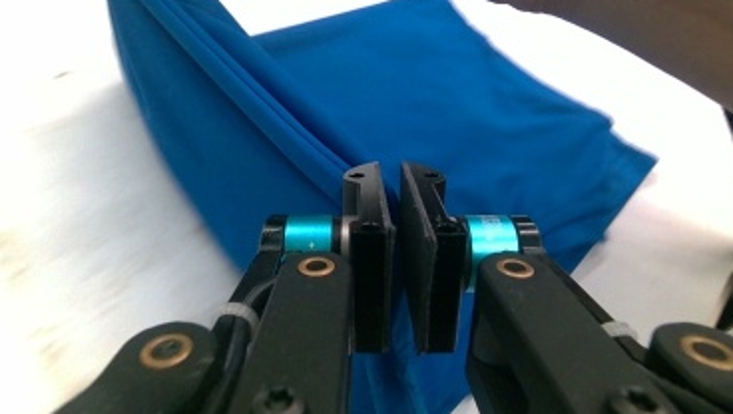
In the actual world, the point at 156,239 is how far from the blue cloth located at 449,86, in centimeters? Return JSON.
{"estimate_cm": 20.3}
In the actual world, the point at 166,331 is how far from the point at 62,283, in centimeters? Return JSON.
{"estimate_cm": 12.0}
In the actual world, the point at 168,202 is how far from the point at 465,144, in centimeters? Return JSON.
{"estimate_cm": 16.2}
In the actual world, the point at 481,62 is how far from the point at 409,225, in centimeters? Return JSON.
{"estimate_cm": 24.9}
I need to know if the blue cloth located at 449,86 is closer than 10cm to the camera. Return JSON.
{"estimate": false}
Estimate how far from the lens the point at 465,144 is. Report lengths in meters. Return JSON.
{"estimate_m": 0.253}
